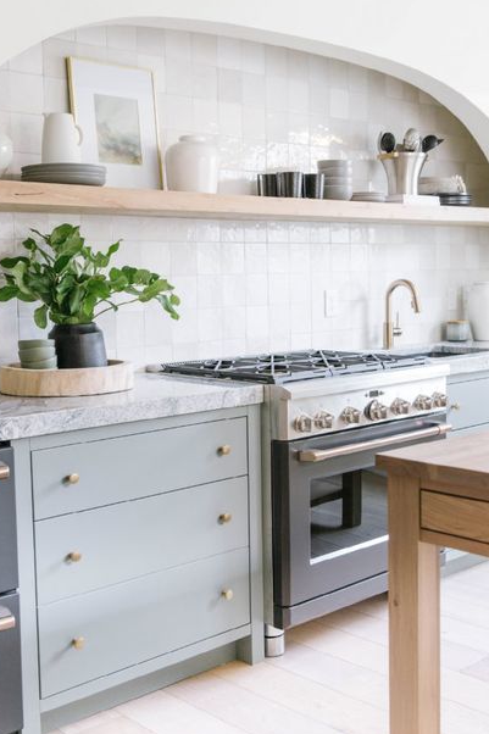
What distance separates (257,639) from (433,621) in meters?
1.16

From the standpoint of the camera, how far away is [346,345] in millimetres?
3991

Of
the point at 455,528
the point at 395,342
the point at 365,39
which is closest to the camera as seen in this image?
the point at 455,528

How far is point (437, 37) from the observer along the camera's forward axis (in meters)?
3.79

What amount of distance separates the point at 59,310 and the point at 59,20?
2.90 ft

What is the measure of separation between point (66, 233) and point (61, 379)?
47 centimetres

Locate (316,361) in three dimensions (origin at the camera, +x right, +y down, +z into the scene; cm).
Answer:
(26, -2, 323)

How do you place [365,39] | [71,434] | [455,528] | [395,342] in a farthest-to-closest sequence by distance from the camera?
[395,342]
[365,39]
[71,434]
[455,528]

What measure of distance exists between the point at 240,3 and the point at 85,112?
0.67m

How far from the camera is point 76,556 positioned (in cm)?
237

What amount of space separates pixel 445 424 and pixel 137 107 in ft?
5.39

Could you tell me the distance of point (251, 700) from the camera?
260 centimetres

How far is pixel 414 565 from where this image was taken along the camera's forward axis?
5.77ft

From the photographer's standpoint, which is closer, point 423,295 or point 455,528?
point 455,528

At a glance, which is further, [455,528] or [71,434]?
[71,434]

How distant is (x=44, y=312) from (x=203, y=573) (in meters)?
0.93

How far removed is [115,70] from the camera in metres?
3.15

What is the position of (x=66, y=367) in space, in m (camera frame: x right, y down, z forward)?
(-0.55, 0.00, 2.68)

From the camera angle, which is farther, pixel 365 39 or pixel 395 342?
pixel 395 342

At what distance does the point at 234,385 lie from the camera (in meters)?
2.78

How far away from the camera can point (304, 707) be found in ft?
8.34

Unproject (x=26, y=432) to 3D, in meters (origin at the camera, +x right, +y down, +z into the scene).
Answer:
(-0.56, 0.17, 2.24)

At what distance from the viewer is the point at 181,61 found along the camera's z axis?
336cm
